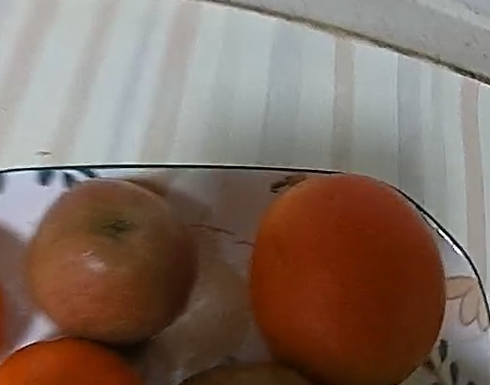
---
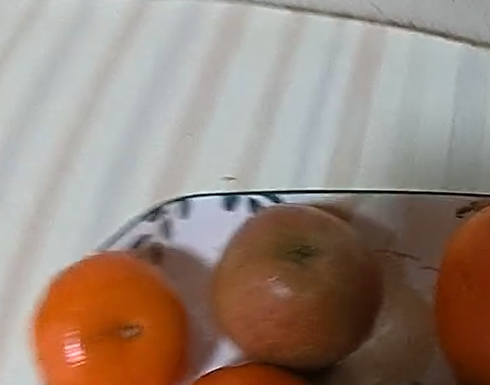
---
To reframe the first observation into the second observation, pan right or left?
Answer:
Left
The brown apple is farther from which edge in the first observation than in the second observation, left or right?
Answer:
Right
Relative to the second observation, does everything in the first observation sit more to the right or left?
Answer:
Left
